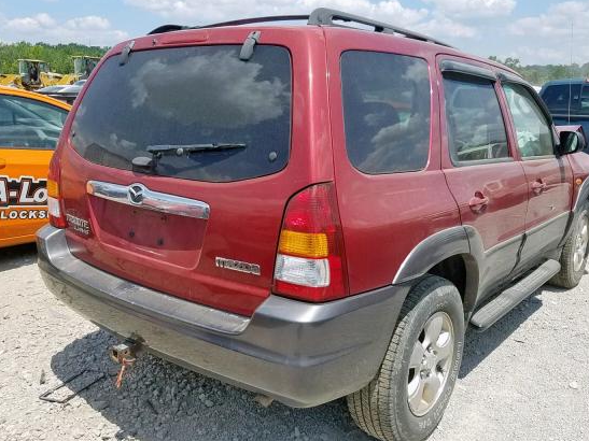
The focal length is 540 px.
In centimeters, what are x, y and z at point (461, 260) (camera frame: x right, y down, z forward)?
(91, 22, 292)

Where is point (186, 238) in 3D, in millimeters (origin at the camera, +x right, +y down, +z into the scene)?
(-449, 74, 2271)

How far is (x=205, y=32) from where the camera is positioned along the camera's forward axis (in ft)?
7.82

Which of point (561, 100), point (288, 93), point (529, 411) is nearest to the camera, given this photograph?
point (288, 93)

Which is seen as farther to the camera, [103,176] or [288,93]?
[103,176]

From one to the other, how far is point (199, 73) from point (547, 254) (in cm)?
323

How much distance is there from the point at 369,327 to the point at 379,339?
11cm

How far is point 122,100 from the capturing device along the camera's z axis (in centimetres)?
260

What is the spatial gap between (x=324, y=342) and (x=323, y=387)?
199 mm

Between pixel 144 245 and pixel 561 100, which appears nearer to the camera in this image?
pixel 144 245

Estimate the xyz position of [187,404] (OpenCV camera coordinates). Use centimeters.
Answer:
(-58, 100, 295)

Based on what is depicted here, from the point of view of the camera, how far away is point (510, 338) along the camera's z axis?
395cm

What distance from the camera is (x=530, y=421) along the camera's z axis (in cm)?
291

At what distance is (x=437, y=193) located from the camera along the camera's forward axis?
2514 millimetres

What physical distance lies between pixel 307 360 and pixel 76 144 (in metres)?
1.68

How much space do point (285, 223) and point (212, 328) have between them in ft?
1.71

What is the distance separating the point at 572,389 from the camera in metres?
3.24

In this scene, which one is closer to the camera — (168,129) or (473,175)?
(168,129)

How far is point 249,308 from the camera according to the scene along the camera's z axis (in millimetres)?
2111

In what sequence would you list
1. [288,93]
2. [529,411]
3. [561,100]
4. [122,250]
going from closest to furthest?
[288,93] < [122,250] < [529,411] < [561,100]

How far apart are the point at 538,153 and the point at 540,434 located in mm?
1956

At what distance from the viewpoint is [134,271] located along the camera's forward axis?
2.47 m

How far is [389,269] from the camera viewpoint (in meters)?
2.21
